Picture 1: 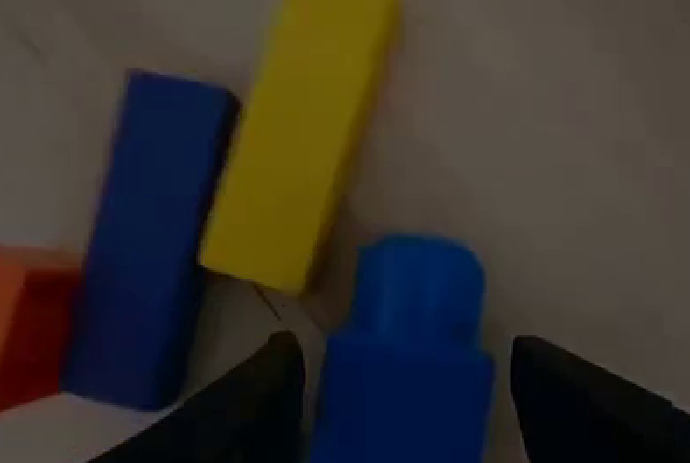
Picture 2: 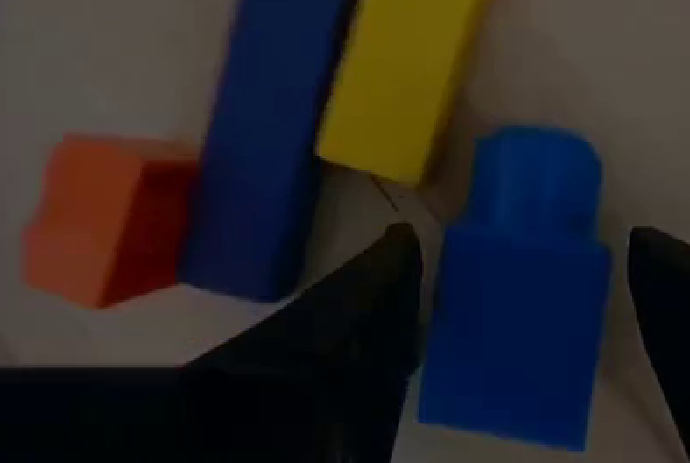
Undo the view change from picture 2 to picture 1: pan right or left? left
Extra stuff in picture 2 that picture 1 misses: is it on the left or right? left
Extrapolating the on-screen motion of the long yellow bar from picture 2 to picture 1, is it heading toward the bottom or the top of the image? the bottom
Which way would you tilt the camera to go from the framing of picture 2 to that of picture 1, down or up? up
